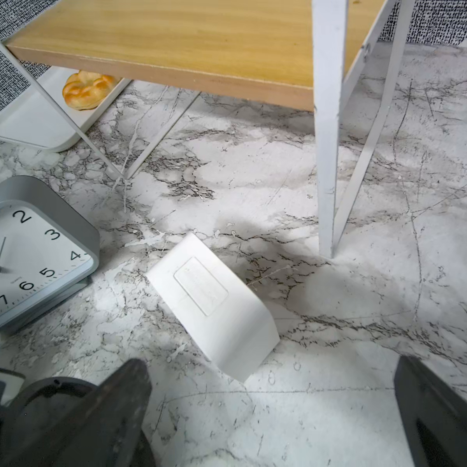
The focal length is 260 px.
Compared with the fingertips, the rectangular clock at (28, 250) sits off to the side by 21 centimeters to the left.
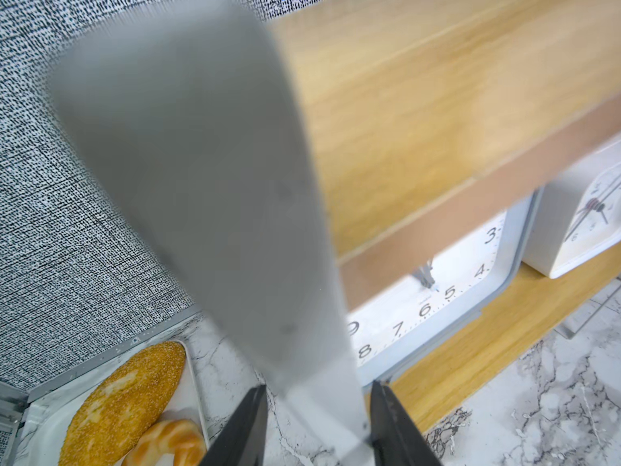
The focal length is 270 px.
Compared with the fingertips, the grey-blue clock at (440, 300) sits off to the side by 8 centimeters to the right.
